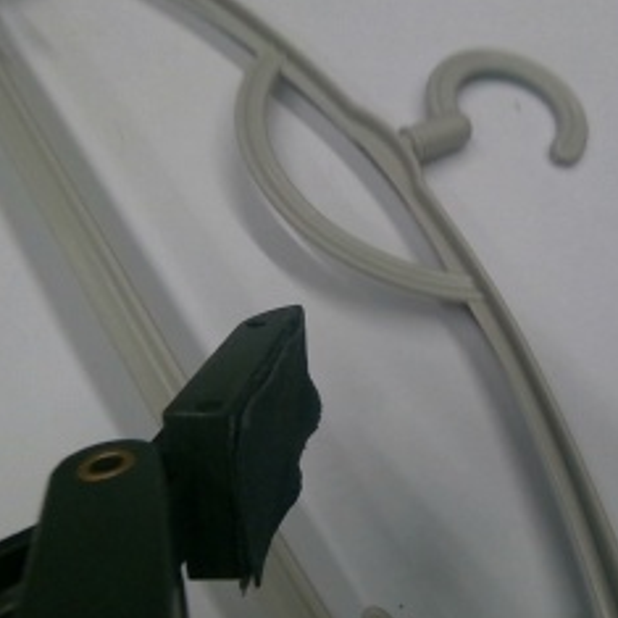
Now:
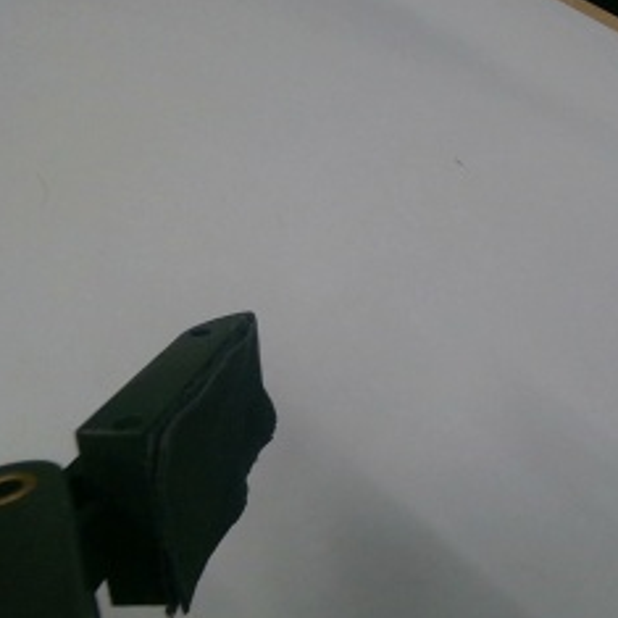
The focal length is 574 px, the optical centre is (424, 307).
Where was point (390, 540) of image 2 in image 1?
[402, 491]
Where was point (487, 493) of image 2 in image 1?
[494, 457]
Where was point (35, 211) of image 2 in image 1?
[116, 162]
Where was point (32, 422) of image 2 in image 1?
[118, 365]
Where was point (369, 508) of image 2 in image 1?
[388, 462]
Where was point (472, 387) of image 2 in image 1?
[495, 357]
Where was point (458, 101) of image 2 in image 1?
[531, 30]
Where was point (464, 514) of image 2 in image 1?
[470, 474]
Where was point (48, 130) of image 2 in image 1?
[126, 73]
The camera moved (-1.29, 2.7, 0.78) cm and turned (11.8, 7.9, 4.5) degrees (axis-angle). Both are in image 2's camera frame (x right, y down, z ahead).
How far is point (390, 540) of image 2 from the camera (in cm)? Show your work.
Same point in image 1: (402, 491)
Lens distortion: small
Corrected for the turn = (402, 491) rotated by (-11.8, -7.9, -4.5) degrees = (337, 641)
Parallax in y = 641 - 540 = 101 px
Pixels from centre = 641 - 307 = 334 px
Depth = (focal length · move down - pixels from centre · move ahead) / parallax = (574 · 2.7 - 334 · 0.78) / 101 = (1549.8 - 260.52) / 101 = 1289.28 / 101 = 12.8 cm
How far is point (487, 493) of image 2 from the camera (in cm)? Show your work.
Same point in image 1: (494, 457)
Lens distortion: small
Corrected for the turn = (494, 457) rotated by (-11.8, -7.9, -4.5) degrees = (434, 587)
Parallax in y = 587 - 493 = 94 px
Pixels from centre = 587 - 307 = 280 px
Depth = (focal length · move down - pixels from centre · move ahead) / parallax = (574 · 2.7 - 280 · 0.78) / 94 = (1549.8 - 218.4) / 94 = 1331.4 / 94 = 14.2 cm
